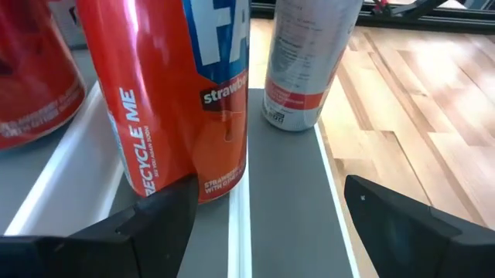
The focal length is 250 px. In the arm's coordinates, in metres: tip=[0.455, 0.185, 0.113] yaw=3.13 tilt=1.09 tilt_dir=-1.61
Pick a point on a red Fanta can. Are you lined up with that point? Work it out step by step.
Red Fanta can: pixel (166, 92)
Going straight down, the gripper lands at: (260, 247)
Offset right in the picture ≈ -0.040 m
Offset up in the picture ≈ 0.009 m
Picture right, in the arm's axes = (cos(yaw), sin(yaw)) = (cos(3.13), sin(3.13)) = (-1.000, 0.012)
Picture up, in the arm's axes = (-sin(yaw), cos(yaw)) = (-0.012, -1.000)
Move = offset right * picture right + offset up * picture up = -0.040 * (-1.000, 0.012) + 0.009 * (-0.012, -1.000) = (0.040, -0.009) m
New position = tip + move = (0.455, 0.185) + (0.040, -0.009) = (0.495, 0.176) m
Distance to move = sqrt(0.040^2 + (-0.009)^2) = 0.041 m
Lined up (within 0.02 m)? 0.041 >= 0.02, so no
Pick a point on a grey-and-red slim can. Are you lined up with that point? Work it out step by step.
Grey-and-red slim can: pixel (305, 62)
Going straight down, the gripper lands at: (260, 247)
Offset right in the picture ≈ 0.029 m
Offset up in the picture ≈ 0.097 m
Picture right, in the arm's axes = (cos(yaw), sin(yaw)) = (cos(3.13), sin(3.13)) = (-1.000, 0.012)
Picture up, in the arm's axes = (-sin(yaw), cos(yaw)) = (-0.012, -1.000)
Move = offset right * picture right + offset up * picture up = 0.029 * (-1.000, 0.012) + 0.097 * (-0.012, -1.000) = (-0.030, -0.097) m
New position = tip + move = (0.455, 0.185) + (-0.030, -0.097) = (0.425, 0.088) m
Distance to move = sqrt((-0.030)^2 + (-0.097)^2) = 0.102 m
Lined up (within 0.02 m)? 0.102 >= 0.02, so no
